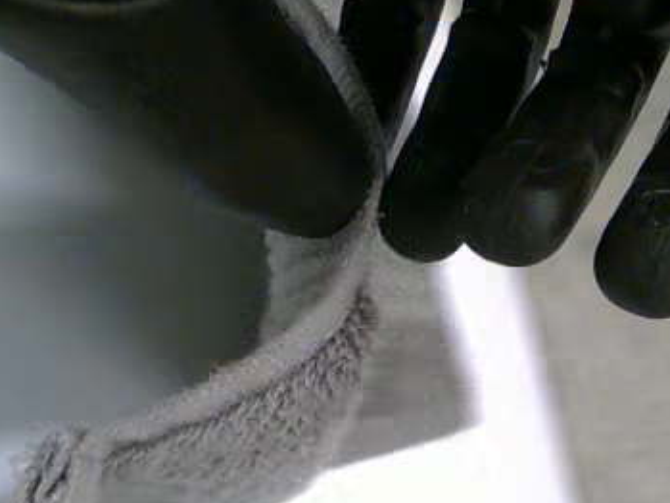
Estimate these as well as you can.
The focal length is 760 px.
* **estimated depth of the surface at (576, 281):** 0.62 m.
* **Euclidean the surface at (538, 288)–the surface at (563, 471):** 0.16 m.
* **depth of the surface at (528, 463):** 0.56 m.
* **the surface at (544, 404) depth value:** 0.62 m.
